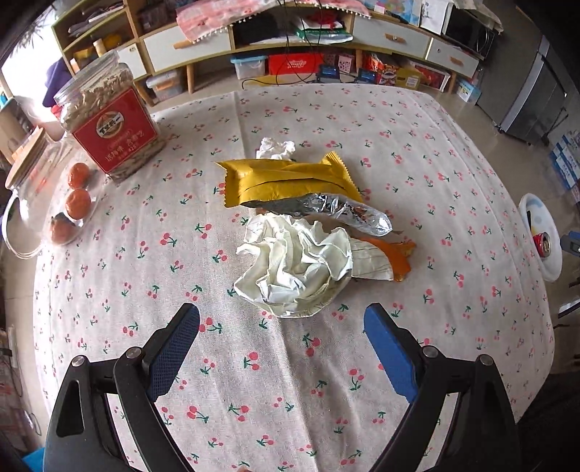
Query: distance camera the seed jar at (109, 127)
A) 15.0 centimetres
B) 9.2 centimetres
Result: A) 15.0 centimetres
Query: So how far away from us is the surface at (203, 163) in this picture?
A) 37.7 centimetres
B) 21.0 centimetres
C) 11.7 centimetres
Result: B) 21.0 centimetres
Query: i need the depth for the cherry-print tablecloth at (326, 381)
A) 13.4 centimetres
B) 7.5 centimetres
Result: A) 13.4 centimetres
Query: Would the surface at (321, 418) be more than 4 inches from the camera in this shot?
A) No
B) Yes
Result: B) Yes
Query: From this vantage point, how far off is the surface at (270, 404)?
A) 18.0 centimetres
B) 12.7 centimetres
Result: B) 12.7 centimetres
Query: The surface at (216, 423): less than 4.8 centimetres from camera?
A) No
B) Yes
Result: A) No
